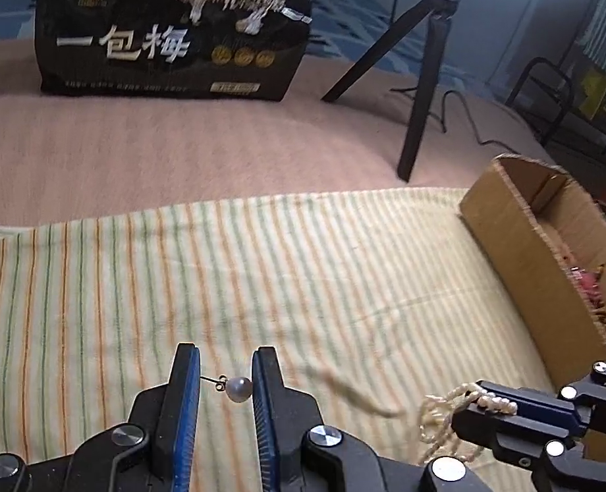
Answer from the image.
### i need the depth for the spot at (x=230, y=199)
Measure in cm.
~26.0 cm

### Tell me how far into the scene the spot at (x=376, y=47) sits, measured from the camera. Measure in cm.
~36.8 cm

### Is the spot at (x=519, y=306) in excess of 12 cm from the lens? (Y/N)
Y

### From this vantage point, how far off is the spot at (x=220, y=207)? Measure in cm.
~25.3 cm

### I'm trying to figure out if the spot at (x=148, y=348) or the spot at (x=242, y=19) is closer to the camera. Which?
The spot at (x=148, y=348)

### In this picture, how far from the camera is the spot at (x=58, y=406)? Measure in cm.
~14.1 cm

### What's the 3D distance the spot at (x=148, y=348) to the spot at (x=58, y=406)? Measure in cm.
~5.2 cm

